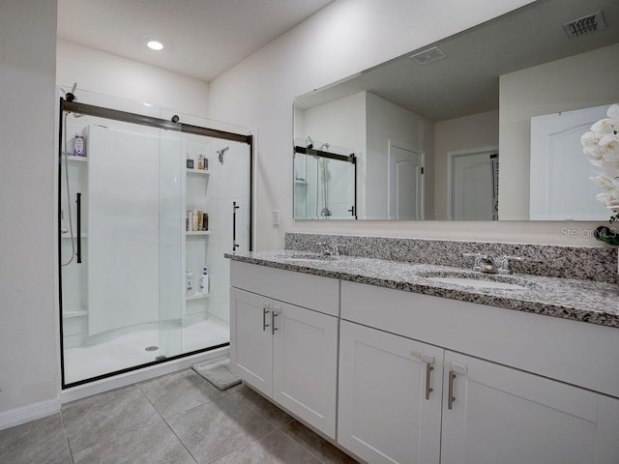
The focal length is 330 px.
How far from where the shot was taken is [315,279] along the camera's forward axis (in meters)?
1.46

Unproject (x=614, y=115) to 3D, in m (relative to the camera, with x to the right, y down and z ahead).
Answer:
(0.87, -0.33, 0.94)

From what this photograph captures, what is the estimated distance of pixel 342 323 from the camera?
1.34m

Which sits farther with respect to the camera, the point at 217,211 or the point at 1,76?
the point at 217,211

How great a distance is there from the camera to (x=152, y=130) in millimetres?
2463

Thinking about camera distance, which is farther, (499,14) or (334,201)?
(334,201)

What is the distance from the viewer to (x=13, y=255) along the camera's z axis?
1696 mm

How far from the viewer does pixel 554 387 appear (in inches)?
33.1

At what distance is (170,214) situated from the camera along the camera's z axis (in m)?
2.54

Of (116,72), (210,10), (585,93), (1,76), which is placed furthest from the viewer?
(116,72)

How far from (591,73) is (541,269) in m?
0.75

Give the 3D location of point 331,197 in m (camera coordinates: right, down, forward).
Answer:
(0.14, -0.23, 2.18)

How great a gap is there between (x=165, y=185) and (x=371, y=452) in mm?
2223

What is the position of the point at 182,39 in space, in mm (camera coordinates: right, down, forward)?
(-995, -1510, 2580)

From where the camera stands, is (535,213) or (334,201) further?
(334,201)

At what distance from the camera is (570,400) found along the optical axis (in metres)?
0.82

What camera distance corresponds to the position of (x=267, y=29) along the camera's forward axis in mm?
2432

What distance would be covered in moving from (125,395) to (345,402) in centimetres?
143

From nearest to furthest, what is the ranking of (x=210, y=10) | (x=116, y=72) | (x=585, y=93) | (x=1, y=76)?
(x=585, y=93) → (x=1, y=76) → (x=210, y=10) → (x=116, y=72)

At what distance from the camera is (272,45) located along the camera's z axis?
8.48 feet

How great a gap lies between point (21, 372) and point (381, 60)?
2553 mm

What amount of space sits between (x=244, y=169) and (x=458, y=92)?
177 centimetres

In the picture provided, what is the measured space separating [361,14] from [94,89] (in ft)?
7.45
